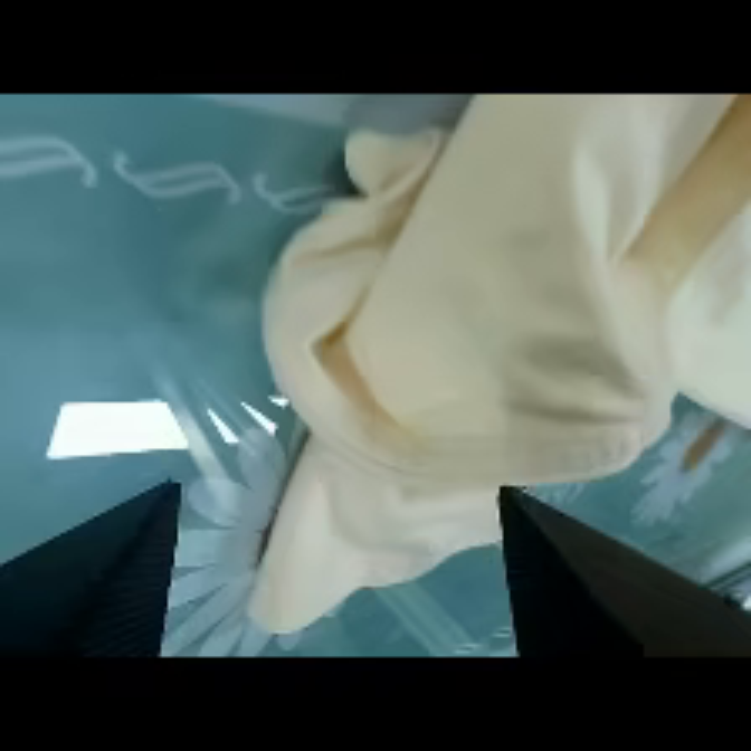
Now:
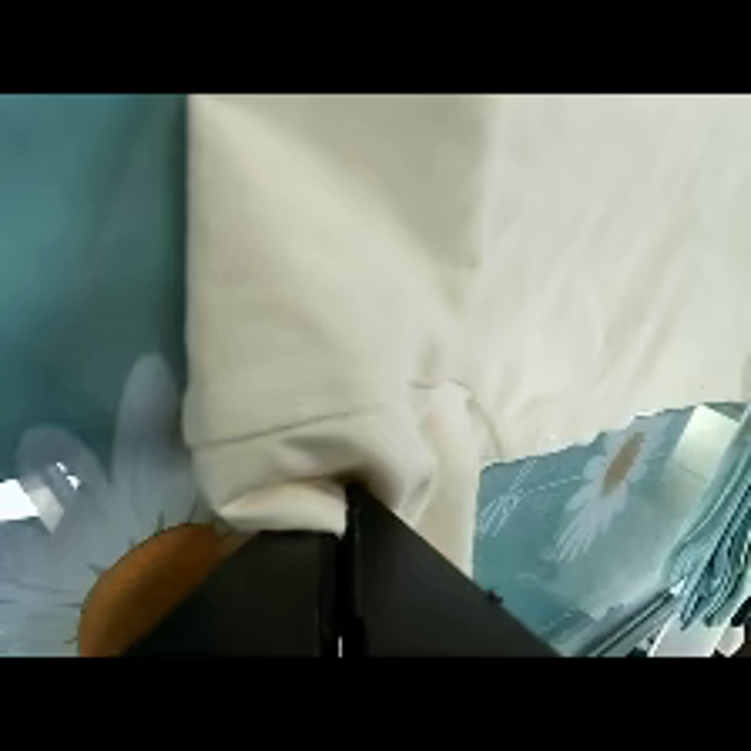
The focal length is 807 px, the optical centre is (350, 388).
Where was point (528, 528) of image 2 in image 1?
[602, 497]
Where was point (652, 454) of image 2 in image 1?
[734, 437]
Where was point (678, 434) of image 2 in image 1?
out of view
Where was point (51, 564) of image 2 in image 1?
[243, 511]
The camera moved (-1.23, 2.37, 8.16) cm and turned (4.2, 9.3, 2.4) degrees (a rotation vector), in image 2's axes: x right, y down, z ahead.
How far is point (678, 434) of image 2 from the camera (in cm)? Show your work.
Match in image 1: out of view, so can't triangulate
Estimated depth ~ 49.7 cm
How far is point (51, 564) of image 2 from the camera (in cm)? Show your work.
Match in image 1: (243, 511)
Lens distortion: small
With the camera's turn undone = (243, 511) rotated by (-4.2, -9.3, -2.4) degrees = (110, 585)
Shift in x = 110 - 51 = 59 px
Pixels from centre = 110 - 350 = -240 px
Depth = (focal length * move right - pixels from centre * move ahead) / shift = (807 * (-1.23) - (-240) * 8.16) / 59 = (-992.61 - (-1958.4)) / 59 = 965.79 / 59 = 16.4 cm
